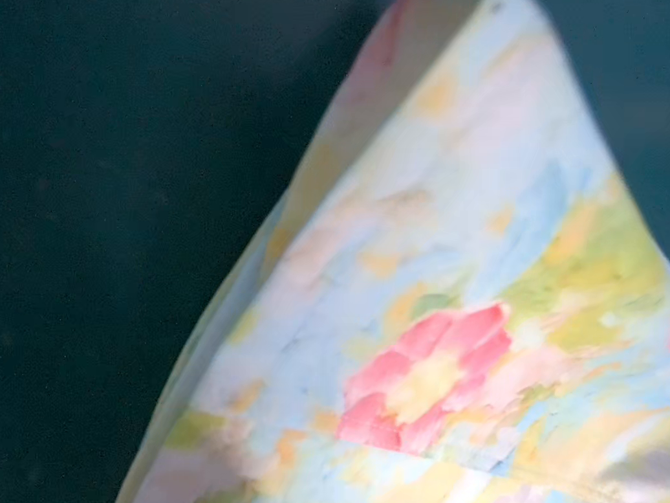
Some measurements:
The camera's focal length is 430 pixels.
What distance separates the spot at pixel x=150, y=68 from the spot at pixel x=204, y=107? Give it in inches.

Close to 0.4 inches.

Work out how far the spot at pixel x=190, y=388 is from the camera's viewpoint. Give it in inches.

3.0 inches.

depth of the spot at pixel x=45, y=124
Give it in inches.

Its depth is about 2.7 inches.

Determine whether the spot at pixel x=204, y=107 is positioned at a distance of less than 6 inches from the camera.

yes

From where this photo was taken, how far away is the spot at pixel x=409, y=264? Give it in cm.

I'd estimate 8.7 centimeters.

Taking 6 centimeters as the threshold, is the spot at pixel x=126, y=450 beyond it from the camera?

yes

